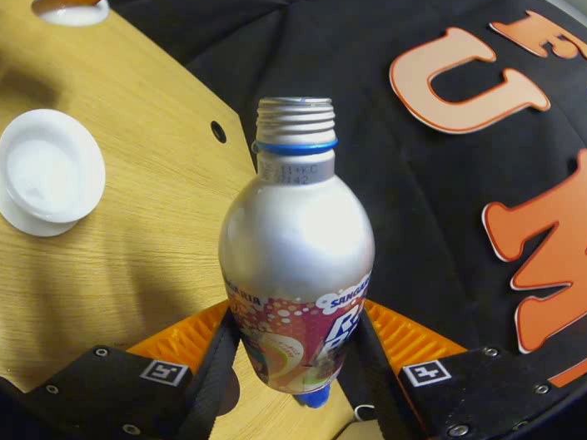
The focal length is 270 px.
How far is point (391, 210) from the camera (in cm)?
45.8
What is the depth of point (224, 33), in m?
0.592
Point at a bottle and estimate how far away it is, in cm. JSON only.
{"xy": [297, 234], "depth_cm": 8.2}
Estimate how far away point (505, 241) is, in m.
0.338
